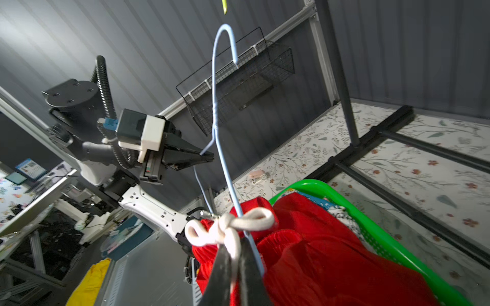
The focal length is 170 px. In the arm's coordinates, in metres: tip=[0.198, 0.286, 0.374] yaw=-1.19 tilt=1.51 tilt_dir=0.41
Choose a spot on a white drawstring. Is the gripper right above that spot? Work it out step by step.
White drawstring: at (239, 225)
Going straight down, the gripper lands at: (238, 248)
Error right in the image ≈ 0.007 m
Error up in the image ≈ 0.004 m
Image right, in the arm's axes = (cos(yaw), sin(yaw)) = (cos(-1.19), sin(-1.19)) = (0.372, -0.928)
Image up, in the arm's axes = (-sin(yaw), cos(yaw)) = (0.928, 0.372)
Move = error right * image right + error up * image up = 0.007 * (0.372, -0.928) + 0.004 * (0.928, 0.372) = (0.006, -0.005) m
Target = tip + move = (0.198, 0.286) + (0.006, -0.005) = (0.204, 0.281) m
Distance to move = sqrt(0.006^2 + (-0.005)^2) = 0.008 m
Lined up (within 0.02 m)? 0.008 < 0.02, so yes
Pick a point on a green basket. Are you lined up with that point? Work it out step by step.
Green basket: at (310, 182)
Going straight down, the gripper lands at: (238, 248)
Error right in the image ≈ 0.066 m
Error up in the image ≈ 0.273 m
Image right, in the arm's axes = (cos(yaw), sin(yaw)) = (cos(-1.19), sin(-1.19)) = (0.372, -0.928)
Image up, in the arm's axes = (-sin(yaw), cos(yaw)) = (0.928, 0.372)
Move = error right * image right + error up * image up = 0.066 * (0.372, -0.928) + 0.273 * (0.928, 0.372) = (0.278, 0.040) m
Target = tip + move = (0.198, 0.286) + (0.278, 0.040) = (0.476, 0.326) m
Distance to move = sqrt(0.278^2 + 0.040^2) = 0.281 m
Lined up (within 0.02 m)? 0.281 >= 0.02, so no
